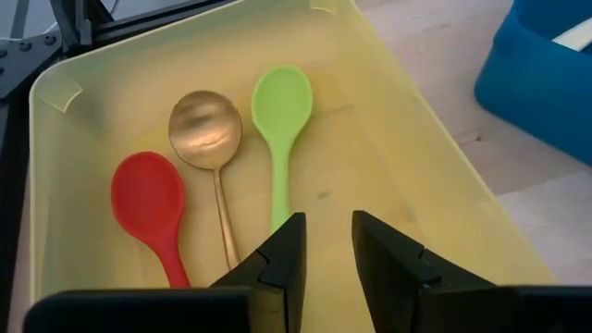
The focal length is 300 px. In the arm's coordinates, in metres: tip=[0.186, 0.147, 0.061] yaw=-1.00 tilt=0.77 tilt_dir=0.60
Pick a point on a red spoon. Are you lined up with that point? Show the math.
Red spoon: pixel (150, 205)
Where the gripper would land, going straight down: (319, 252)
Error right in the image ≈ -0.099 m
Error up in the image ≈ 0.025 m
Image right, in the arm's axes = (cos(yaw), sin(yaw)) = (cos(-1.00), sin(-1.00)) = (0.540, -0.841)
Image up, in the arm's axes = (-sin(yaw), cos(yaw)) = (0.841, 0.540)
Move = error right × image right + error up × image up = -0.099 × (0.540, -0.841) + 0.025 × (0.841, 0.540) = (-0.032, 0.097) m
Goal = tip + move = (0.186, 0.147) + (-0.032, 0.097) = (0.154, 0.244) m
Length of the move = √((-0.032)² + 0.097²) = 0.102 m
Lined up (within 0.02 m)? 0.102 ≥ 0.02, so no
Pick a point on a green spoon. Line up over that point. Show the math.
Green spoon: pixel (279, 115)
Where the gripper would land, going straight down: (319, 252)
Error right in the image ≈ -0.024 m
Error up in the image ≈ 0.083 m
Image right, in the arm's axes = (cos(yaw), sin(yaw)) = (cos(-1.00), sin(-1.00)) = (0.540, -0.841)
Image up, in the arm's axes = (-sin(yaw), cos(yaw)) = (0.841, 0.540)
Move = error right × image right + error up × image up = -0.024 × (0.540, -0.841) + 0.083 × (0.841, 0.540) = (0.057, 0.065) m
Goal = tip + move = (0.186, 0.147) + (0.057, 0.065) = (0.243, 0.212) m
Length of the move = √(0.057² + 0.065²) = 0.086 m
Lined up to begin with (within 0.02 m)? 0.086 ≥ 0.02, so no
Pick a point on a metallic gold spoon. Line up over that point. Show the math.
Metallic gold spoon: pixel (208, 139)
Where the gripper would land, going straight down: (319, 252)
Error right in the image ≈ -0.071 m
Error up in the image ≈ 0.071 m
Image right, in the arm's axes = (cos(yaw), sin(yaw)) = (cos(-1.00), sin(-1.00)) = (0.540, -0.841)
Image up, in the arm's axes = (-sin(yaw), cos(yaw)) = (0.841, 0.540)
Move = error right × image right + error up × image up = -0.071 × (0.540, -0.841) + 0.071 × (0.841, 0.540) = (0.021, 0.098) m
Goal = tip + move = (0.186, 0.147) + (0.021, 0.098) = (0.207, 0.245) m
Length of the move = √(0.021² + 0.098²) = 0.100 m
Lined up to begin with (within 0.02 m)? 0.100 ≥ 0.02, so no
